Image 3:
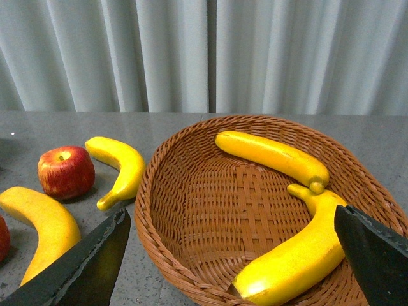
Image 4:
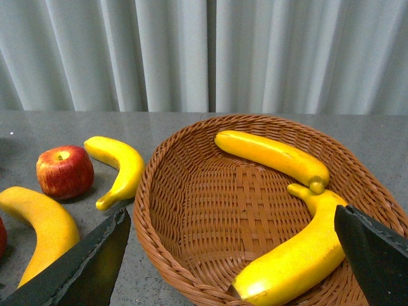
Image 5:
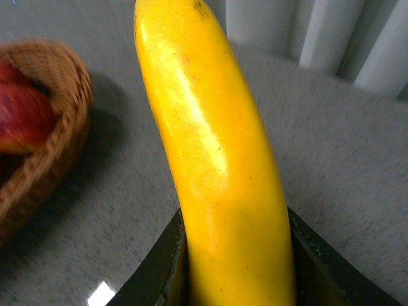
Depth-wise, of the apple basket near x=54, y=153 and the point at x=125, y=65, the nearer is the apple basket near x=54, y=153.
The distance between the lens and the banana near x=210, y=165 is 74 mm.
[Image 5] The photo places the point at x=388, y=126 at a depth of 265 mm.
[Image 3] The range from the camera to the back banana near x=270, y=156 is 363 mm.
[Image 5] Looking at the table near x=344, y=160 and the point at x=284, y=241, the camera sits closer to the point at x=284, y=241.
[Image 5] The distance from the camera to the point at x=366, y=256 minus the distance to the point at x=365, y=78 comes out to -75 mm.
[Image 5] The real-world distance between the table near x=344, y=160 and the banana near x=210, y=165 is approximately 226 mm.
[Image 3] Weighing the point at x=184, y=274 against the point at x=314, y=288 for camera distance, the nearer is the point at x=184, y=274.
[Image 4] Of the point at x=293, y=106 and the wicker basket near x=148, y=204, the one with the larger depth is the point at x=293, y=106.
